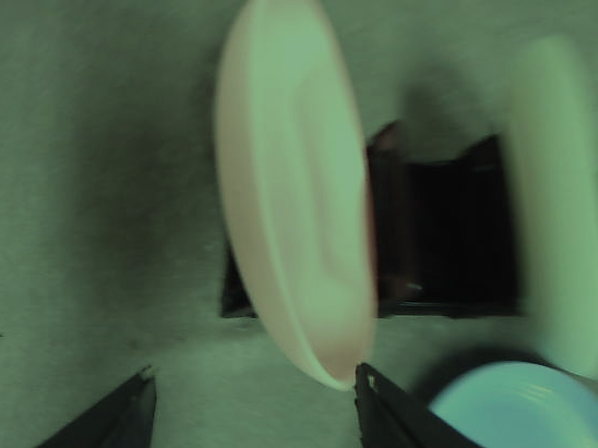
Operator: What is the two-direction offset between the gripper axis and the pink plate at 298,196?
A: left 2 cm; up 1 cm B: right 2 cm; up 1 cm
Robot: B
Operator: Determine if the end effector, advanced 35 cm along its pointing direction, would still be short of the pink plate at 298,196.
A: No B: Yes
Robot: A
